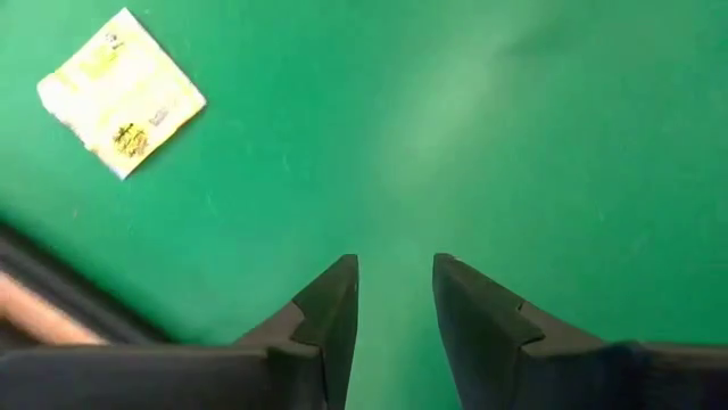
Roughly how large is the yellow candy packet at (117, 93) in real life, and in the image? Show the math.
Real size ≈ 8.1 cm
Edge pixels: (79, 50), (161, 143)
Size in pixels = sqrt((161 - 79)^2 + (143 - 50)^2) = 124 px
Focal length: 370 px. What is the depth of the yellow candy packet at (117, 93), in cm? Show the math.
Distance from the camera = focal length * real size / size in pixels = 370 * 8.1 / 124 = 24.2 cm
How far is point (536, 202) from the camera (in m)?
0.278
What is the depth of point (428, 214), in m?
0.273
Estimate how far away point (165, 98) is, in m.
0.252
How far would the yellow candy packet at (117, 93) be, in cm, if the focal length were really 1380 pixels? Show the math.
Distance from the camera = focal length * real size / size in pixels = 1380 * 8.1 / 124 = 90.1 cm
